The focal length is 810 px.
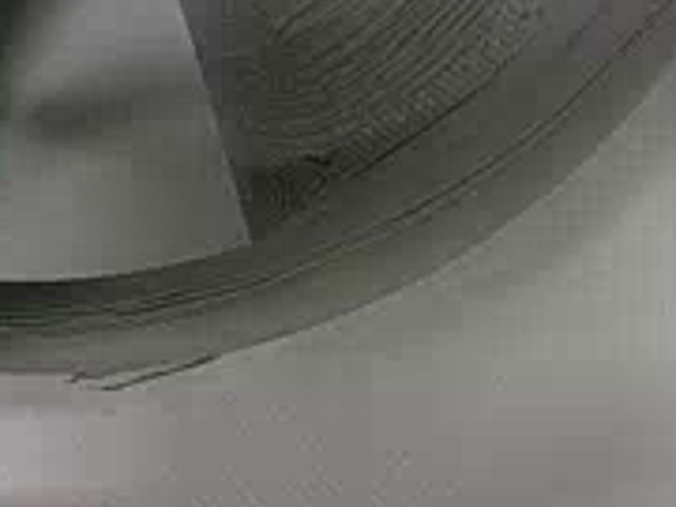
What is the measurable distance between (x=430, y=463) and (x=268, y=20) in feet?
0.316

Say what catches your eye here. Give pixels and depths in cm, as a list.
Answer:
- wheel (377, 61): 16.3 cm

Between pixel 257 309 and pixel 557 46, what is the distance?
76mm

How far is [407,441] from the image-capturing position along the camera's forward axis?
169mm

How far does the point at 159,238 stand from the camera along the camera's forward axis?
174 mm

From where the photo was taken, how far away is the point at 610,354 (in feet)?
0.562

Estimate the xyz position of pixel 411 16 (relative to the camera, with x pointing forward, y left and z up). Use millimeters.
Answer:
(163, -15, 47)

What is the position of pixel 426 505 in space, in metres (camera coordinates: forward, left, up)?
(0.167, -0.018, -0.052)

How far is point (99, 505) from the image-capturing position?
167 mm

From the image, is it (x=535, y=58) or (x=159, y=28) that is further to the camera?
(x=159, y=28)

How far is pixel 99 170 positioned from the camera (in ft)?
0.581

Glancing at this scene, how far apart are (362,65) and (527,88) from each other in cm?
3.5

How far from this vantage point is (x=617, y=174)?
0.178 meters

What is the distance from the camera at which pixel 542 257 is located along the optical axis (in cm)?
17.5

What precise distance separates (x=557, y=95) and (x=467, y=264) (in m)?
0.047

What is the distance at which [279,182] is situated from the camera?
6.50 inches
